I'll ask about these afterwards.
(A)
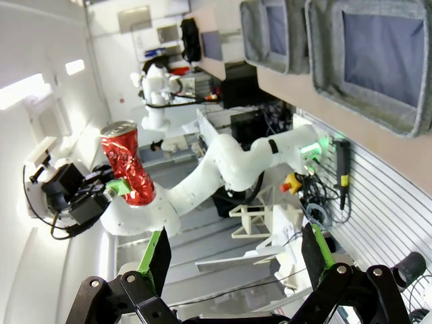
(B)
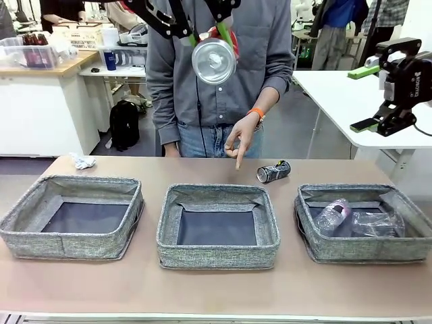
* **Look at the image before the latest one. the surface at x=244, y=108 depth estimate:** 120.3 in
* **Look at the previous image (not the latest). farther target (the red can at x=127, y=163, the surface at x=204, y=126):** The surface at x=204, y=126
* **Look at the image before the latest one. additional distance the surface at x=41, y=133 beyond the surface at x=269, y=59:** 56.2 in
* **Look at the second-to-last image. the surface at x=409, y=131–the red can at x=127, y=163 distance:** 17.2 in
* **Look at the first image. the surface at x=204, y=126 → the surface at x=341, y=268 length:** 103.4 in
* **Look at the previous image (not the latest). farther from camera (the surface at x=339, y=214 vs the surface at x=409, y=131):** The surface at x=339, y=214
